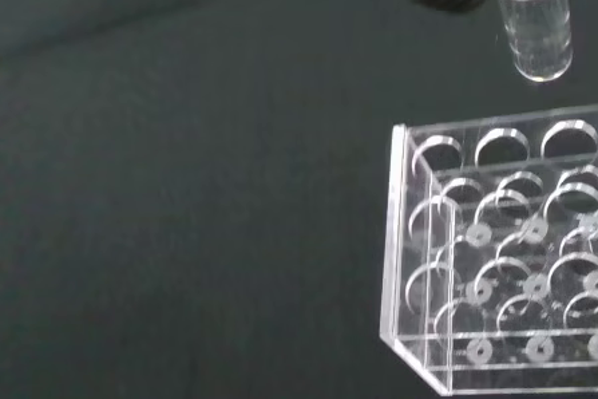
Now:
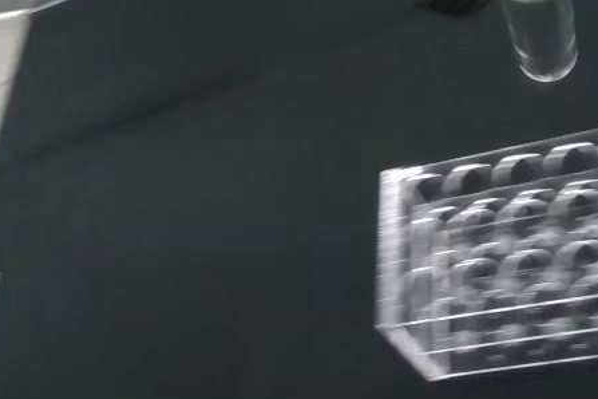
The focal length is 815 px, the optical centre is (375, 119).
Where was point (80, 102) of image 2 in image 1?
[29, 10]
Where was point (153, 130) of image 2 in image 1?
[110, 50]
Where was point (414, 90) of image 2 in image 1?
[427, 26]
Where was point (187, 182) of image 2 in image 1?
[146, 117]
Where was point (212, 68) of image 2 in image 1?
out of view
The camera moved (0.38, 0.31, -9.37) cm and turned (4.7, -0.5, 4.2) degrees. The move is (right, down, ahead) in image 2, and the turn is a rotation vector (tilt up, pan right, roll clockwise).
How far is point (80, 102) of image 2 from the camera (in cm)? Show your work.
Match in image 1: (29, 10)
Lens distortion: small
With the camera's turn undone = (29, 10) rotated by (-4.7, 0.5, -4.2) degrees = (35, 103)
Parallax in x = 35 - 80 = -45 px
Pixels from centre = 35 - 375 = -340 px
Depth = (focal length · move right - pixels from centre · move ahead) / parallax = (815 · 0.38 - (-340) · (-9.37)) / (-45) = (309.7 - 3185.8) / (-45) = -2876.1 / (-45) = 63.9 cm
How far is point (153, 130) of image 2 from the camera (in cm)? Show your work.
Match in image 1: (110, 50)
Lens distortion: small
With the camera's turn undone = (110, 50) rotated by (-4.7, 0.5, -4.2) degrees = (117, 136)
Parallax in x = 117 - 153 = -36 px
Pixels from centre = 117 - 375 = -258 px
Depth = (focal length · move right - pixels from centre · move ahead) / parallax = (815 · 0.38 - (-258) · (-9.37)) / (-36) = (309.7 - 2417.46) / (-36) = -2107.76 / (-36) = 58.5 cm
